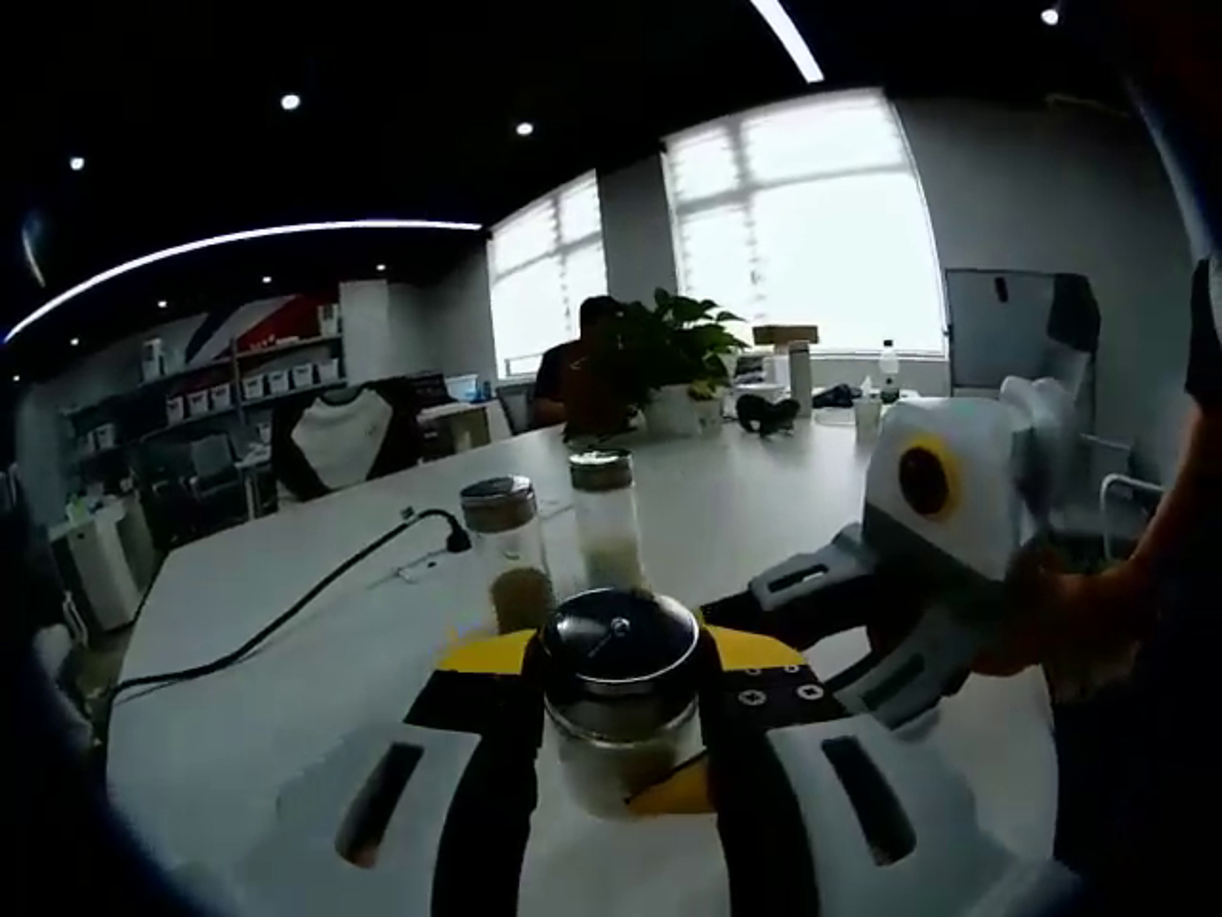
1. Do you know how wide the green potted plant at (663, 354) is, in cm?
30.3 centimetres.
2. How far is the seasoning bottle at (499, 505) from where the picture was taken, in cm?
26.0 centimetres.
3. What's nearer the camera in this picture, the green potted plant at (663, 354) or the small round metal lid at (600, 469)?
The small round metal lid.
